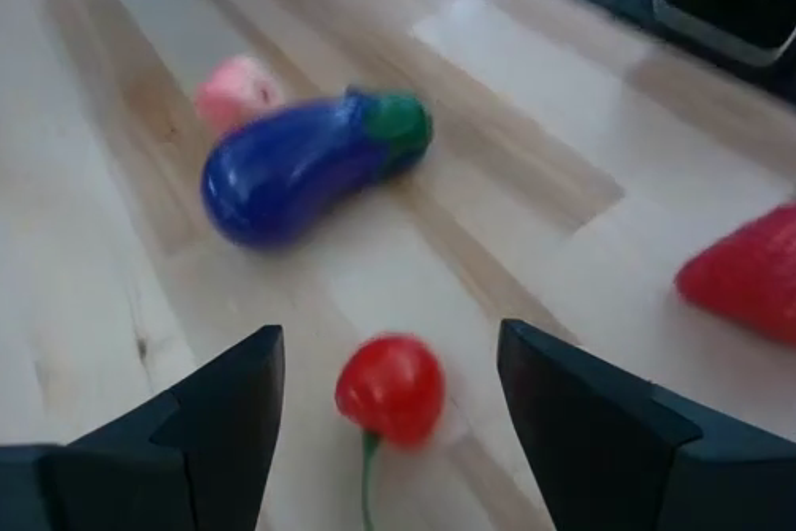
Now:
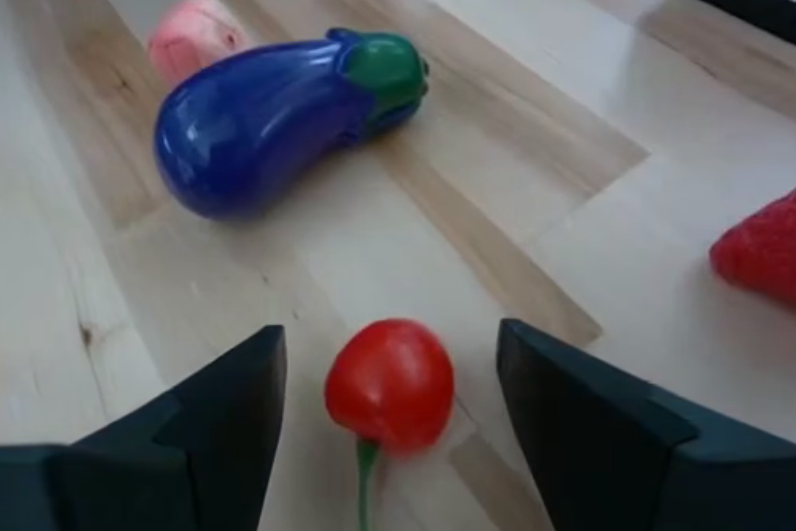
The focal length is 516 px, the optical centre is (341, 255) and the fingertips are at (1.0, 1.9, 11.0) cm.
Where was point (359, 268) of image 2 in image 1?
[372, 291]
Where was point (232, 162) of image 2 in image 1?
[267, 201]
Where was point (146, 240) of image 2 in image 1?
[192, 265]
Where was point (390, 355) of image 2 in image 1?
[392, 362]
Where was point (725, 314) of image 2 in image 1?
[687, 330]
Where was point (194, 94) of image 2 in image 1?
[235, 147]
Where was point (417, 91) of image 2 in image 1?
[423, 140]
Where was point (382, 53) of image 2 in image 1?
[393, 108]
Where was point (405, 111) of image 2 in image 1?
[413, 157]
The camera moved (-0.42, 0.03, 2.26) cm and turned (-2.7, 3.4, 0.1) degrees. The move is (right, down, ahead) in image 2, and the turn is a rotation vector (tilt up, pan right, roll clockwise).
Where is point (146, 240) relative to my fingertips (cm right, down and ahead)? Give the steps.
Same point in image 1: (192, 265)
Lens distortion: small, but the parallax is too slight for a reliable depth
Estimated depth ≈ 15.0 cm
Right of the camera = (x - centre x) × depth / focal length = (146 - 341) × 15.0 / 516 = -5.7 cm
Down from the camera = (y - centre y) × depth / focal length = (240 - 255) × 15.0 / 516 = -0.4 cm
Offset = (right, down, depth) - fingertips = (-5.7, -0.4, 15.0) - (1.0, 1.9, 11.0) = (-6.7, -2.3, 4.0) cm
Is that point where the fingertips would close? no
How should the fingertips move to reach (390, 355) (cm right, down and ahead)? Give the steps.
Same point in image 1: (392, 362)
Lens distortion: small
Without the rotation = (392, 362) rotated by (2.7, -3.4, -0.1) degrees = (361, 336)
Shift in x = 361 - 390 = -29 px
Pixels from centre = 361 - 341 = 20 px
Depth = (focal length × move right - pixels from centre × move ahead) / shift = (516 × (-0.42) - 20 × 2.26) / (-29) = (-216.72 - 45.2) / (-29) = -261.92 / (-29) = 9.0 cm
Right of the camera = (x - centre x) × depth / focal length = (390 - 341) × 9.0 / 516 = 0.9 cm
Down from the camera = (y - centre y) × depth / focal length = (355 - 255) × 9.0 / 516 = 1.7 cm
Offset = (right, down, depth) - fingertips = (0.9, 1.7, 9.0) - (1.0, 1.9, 11.0) = (-0.1, -0.2, -2.0) cm
Is that point where the fingertips would close? yes
